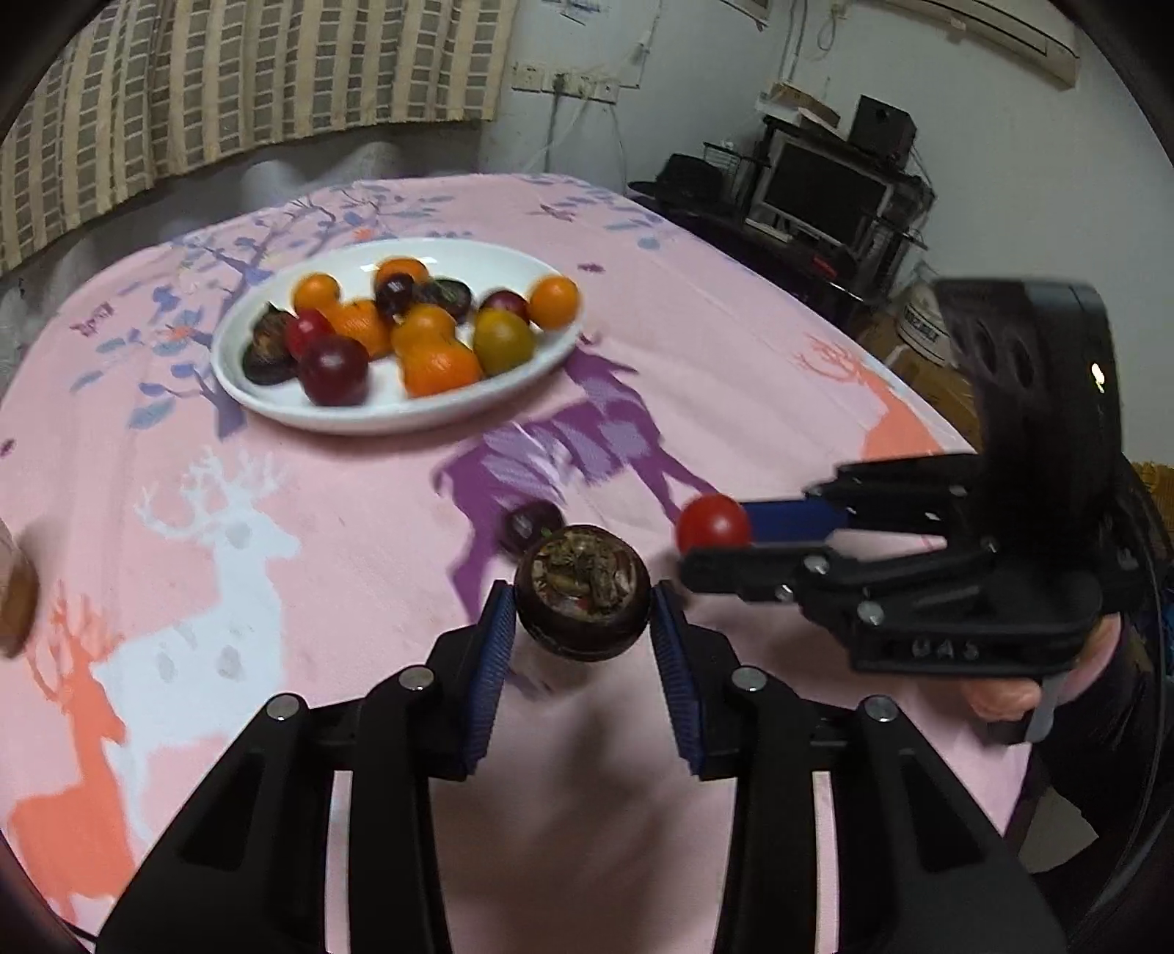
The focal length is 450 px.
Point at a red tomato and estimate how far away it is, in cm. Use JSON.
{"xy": [711, 521], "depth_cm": 15.3}
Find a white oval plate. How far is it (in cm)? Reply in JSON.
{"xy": [483, 266], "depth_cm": 34.4}
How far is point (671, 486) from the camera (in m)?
0.239
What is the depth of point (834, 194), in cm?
105.0
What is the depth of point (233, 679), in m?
0.127
